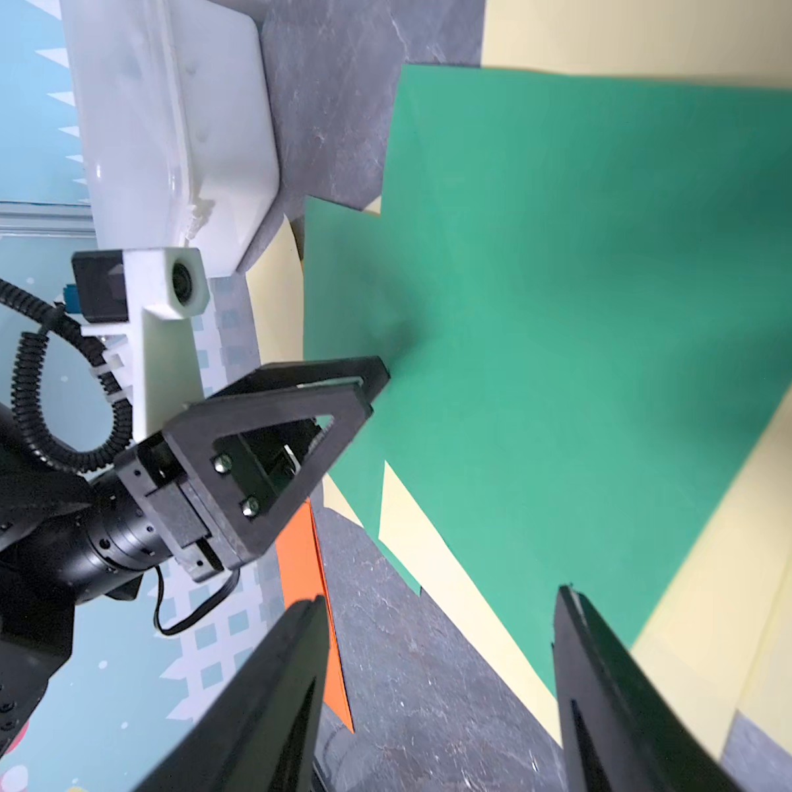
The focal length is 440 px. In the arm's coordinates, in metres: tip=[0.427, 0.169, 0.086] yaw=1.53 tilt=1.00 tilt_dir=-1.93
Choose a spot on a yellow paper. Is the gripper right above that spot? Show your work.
Yellow paper: at (410, 534)
Spot straight below the gripper: (638, 533)
Gap right in the picture ~ -0.137 m
Gap up in the picture ~ -0.063 m
Picture right, in the arm's axes = (cos(yaw), sin(yaw)) = (cos(1.53), sin(1.53)) = (0.041, 0.999)
Picture up, in the arm's axes = (-sin(yaw), cos(yaw)) = (-0.999, 0.041)
Move = gap right * picture right + gap up * picture up = -0.137 * (0.041, 0.999) + (-0.063) * (-0.999, 0.041) = (0.057, -0.139) m
New position = tip + move = (0.427, 0.169) + (0.057, -0.139) = (0.484, 0.030) m
Length of the move = sqrt(0.057**2 + (-0.139)**2) = 0.150 m
Lined up (within 0.02 m)? 0.150 >= 0.02, so no
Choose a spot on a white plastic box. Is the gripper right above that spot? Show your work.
White plastic box: at (163, 59)
Spot straight below the gripper: (638, 533)
Gap right in the picture ~ -0.332 m
Gap up in the picture ~ 0.219 m
Picture right, in the arm's axes = (cos(yaw), sin(yaw)) = (cos(1.53), sin(1.53)) = (0.041, 0.999)
Picture up, in the arm's axes = (-sin(yaw), cos(yaw)) = (-0.999, 0.041)
Move = gap right * picture right + gap up * picture up = -0.332 * (0.041, 0.999) + 0.219 * (-0.999, 0.041) = (-0.232, -0.323) m
New position = tip + move = (0.427, 0.169) + (-0.232, -0.323) = (0.195, -0.154) m
Length of the move = sqrt((-0.232)**2 + (-0.323)**2) = 0.398 m
Lined up (within 0.02 m)? 0.398 >= 0.02, so no
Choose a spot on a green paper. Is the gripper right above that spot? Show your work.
Green paper: at (594, 278)
Spot straight below the gripper: (638, 533)
Gap right in the picture ~ -0.020 m
Gap up in the picture ~ 0.071 m
Picture right, in the arm's axes = (cos(yaw), sin(yaw)) = (cos(1.53), sin(1.53)) = (0.041, 0.999)
Picture up, in the arm's axes = (-sin(yaw), cos(yaw)) = (-0.999, 0.041)
Move = gap right * picture right + gap up * picture up = -0.020 * (0.041, 0.999) + 0.071 * (-0.999, 0.041) = (-0.072, -0.017) m
New position = tip + move = (0.427, 0.169) + (-0.072, -0.017) = (0.355, 0.152) m
Length of the move = sqrt((-0.072)**2 + (-0.017)**2) = 0.074 m
Lined up (within 0.02 m)? 0.074 >= 0.02, so no
